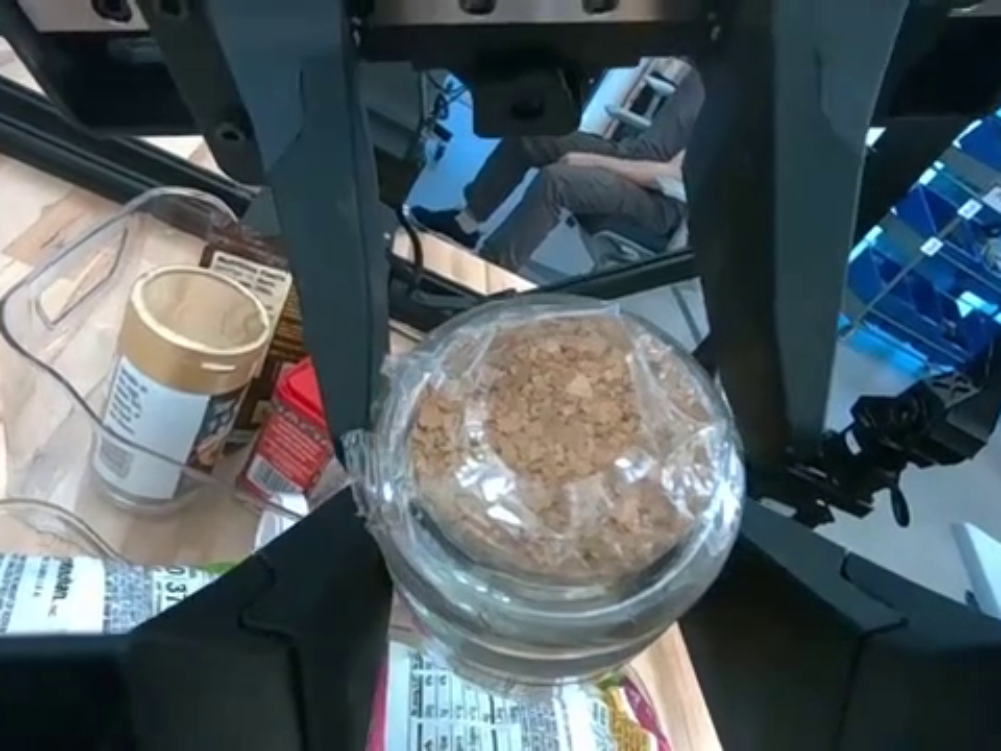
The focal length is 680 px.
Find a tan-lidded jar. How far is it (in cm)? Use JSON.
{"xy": [192, 336], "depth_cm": 29.0}
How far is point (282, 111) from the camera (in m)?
0.09
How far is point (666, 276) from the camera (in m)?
0.56
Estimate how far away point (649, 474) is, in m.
0.07
